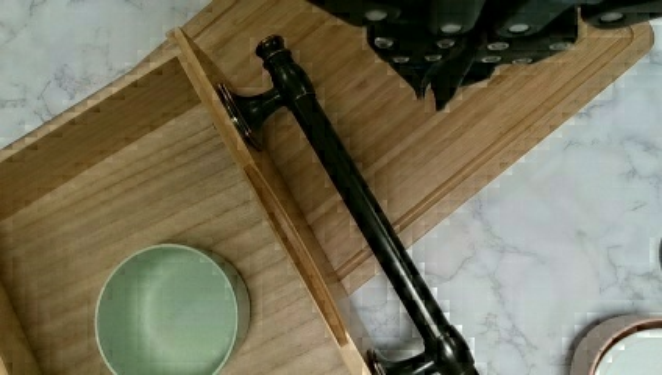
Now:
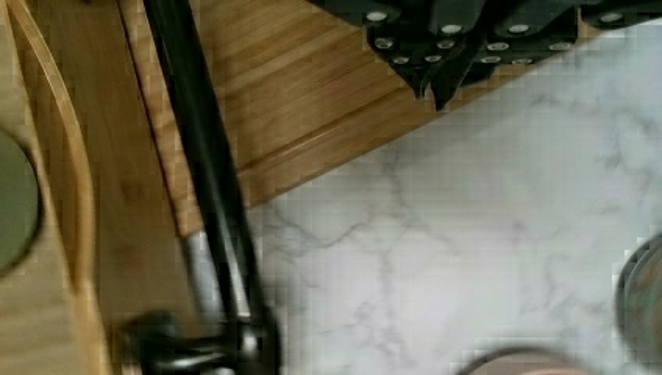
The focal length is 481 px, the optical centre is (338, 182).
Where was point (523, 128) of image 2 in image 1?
[564, 165]
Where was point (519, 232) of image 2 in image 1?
[582, 236]
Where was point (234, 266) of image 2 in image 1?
[422, 303]
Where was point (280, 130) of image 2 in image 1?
[397, 206]
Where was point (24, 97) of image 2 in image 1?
[273, 228]
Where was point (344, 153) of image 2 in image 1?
[446, 211]
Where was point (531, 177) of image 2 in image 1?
[579, 197]
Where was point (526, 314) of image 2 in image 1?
[604, 292]
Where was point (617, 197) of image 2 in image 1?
[640, 197]
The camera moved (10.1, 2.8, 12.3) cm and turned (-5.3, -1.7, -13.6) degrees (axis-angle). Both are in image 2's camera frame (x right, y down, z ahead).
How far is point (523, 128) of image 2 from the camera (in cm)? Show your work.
In image 1: (564, 165)
Lens distortion: small
Without the rotation = (564, 165) rotated by (5.3, 1.7, 13.6) degrees = (585, 177)
Parallax in x = 585 − 523 = 62 px
Pixels from centre = 585 − 338 = 247 px
Depth = (focal length × move right − pixels from centre × move ahead) ÷ parallax = (481 × 10.1 − 247 × 12.3) ÷ 62 = (4858.1 − 3038.1) ÷ 62 = 1820 ÷ 62 = 29.4 cm
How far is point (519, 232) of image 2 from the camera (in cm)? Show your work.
In image 1: (582, 236)
Lens distortion: small
Without the rotation = (582, 236) rotated by (5.3, 1.7, 13.6) degrees = (583, 250)
Parallax in x = 583 − 519 = 64 px
Pixels from centre = 583 − 338 = 245 px
Depth = (focal length × move right − pixels from centre × move ahead) ÷ parallax = (481 × 10.1 − 245 × 12.3) ÷ 64 = (4858.1 − 3013.5) ÷ 64 = 1844.6 ÷ 64 = 28.8 cm
